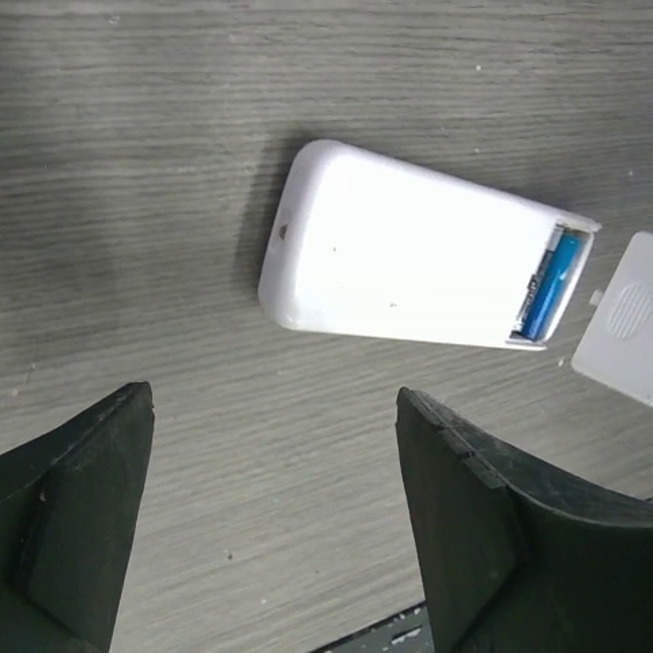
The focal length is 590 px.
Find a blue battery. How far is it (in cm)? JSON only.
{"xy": [569, 245], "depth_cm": 22.0}
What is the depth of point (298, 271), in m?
0.162
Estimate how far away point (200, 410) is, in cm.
18.9
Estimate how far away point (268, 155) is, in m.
0.165
